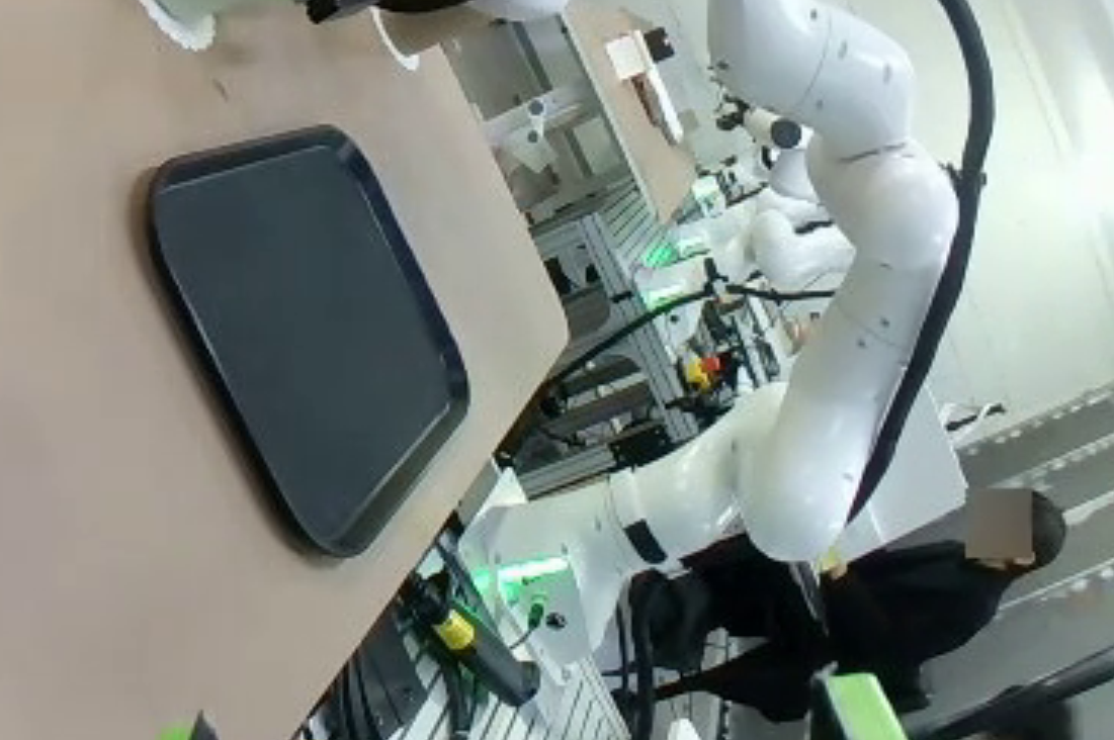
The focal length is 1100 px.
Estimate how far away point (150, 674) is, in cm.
46.9
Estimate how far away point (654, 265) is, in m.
2.890
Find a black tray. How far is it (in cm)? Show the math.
Location: (295, 283)
Endpoints: (230, 149), (399, 502)
Apparent size = √((399 − 230)² + (502 − 149)²) = 391 px
Physical size ≈ 26.3 cm
Distance from the camera = focal length × physical size ÷ apparent size = 1100 × 26.3 ÷ 391 = 74.0 cm
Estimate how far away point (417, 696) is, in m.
0.923
